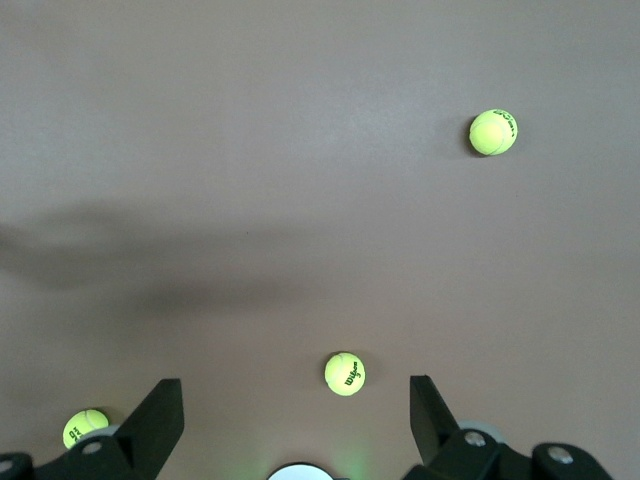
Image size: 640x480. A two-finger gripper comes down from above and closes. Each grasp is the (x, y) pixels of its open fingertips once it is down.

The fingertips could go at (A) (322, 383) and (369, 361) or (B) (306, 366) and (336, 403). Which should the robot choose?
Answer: A

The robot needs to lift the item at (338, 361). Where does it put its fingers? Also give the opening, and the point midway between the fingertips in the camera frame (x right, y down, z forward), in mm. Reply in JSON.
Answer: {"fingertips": [[319, 374], [369, 367]], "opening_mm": 87, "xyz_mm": [38, 223, 664]}

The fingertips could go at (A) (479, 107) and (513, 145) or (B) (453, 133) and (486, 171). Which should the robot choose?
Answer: A

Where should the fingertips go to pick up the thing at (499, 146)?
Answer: [[489, 104], [492, 161]]

